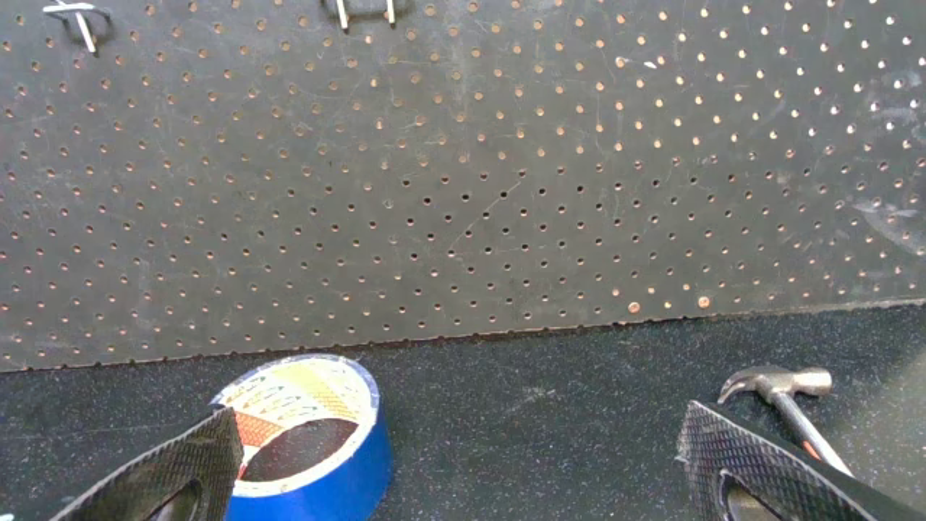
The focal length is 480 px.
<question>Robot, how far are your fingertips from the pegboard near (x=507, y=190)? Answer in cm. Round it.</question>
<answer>23 cm</answer>
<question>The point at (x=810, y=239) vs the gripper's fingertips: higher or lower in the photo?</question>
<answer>higher</answer>
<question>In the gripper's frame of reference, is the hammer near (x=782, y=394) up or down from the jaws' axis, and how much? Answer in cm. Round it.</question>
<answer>12 cm down</answer>
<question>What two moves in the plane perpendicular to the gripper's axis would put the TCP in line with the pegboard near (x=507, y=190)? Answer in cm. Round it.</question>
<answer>3 cm to the right, 3 cm down</answer>
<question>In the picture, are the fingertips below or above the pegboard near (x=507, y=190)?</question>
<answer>below</answer>
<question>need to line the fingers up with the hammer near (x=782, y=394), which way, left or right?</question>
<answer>right</answer>
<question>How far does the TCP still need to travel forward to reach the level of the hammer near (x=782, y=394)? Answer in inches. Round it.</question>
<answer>5 in</answer>
